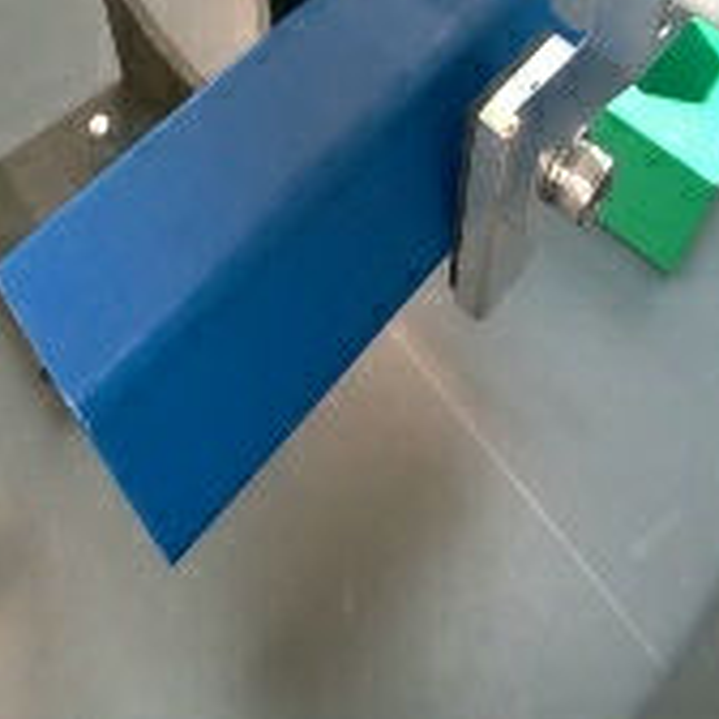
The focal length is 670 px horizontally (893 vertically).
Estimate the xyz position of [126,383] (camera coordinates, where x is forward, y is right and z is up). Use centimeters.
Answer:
(9.3, -3.2, -0.2)

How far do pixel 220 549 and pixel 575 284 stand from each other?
0.602ft

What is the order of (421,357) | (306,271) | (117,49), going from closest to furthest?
(306,271)
(421,357)
(117,49)

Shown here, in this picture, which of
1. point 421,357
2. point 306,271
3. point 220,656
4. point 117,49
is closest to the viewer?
point 306,271

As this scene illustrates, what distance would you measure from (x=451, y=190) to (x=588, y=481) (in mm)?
178

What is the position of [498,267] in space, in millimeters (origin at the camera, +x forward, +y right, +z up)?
(121, 25, 13)

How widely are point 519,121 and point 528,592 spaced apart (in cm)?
18.5

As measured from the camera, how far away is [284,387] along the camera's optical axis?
0.382 ft

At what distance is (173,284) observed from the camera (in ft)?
0.318

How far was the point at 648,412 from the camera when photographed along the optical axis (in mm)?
288

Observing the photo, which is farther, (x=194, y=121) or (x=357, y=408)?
(x=357, y=408)

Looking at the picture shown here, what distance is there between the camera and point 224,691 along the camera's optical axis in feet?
0.791

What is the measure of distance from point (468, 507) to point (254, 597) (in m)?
0.087

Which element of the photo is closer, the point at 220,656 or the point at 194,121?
the point at 194,121

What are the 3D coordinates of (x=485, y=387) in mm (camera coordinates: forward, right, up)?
(291, 55, -9)

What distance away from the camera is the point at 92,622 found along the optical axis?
0.817 feet

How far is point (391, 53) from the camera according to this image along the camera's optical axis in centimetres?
11.1

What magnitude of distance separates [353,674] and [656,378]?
0.533 ft

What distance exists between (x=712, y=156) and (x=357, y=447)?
0.178 meters

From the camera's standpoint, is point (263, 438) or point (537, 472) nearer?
point (263, 438)

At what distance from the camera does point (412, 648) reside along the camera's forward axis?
0.248 metres

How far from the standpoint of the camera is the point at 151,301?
0.096m

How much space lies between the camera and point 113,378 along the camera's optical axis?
0.302 feet
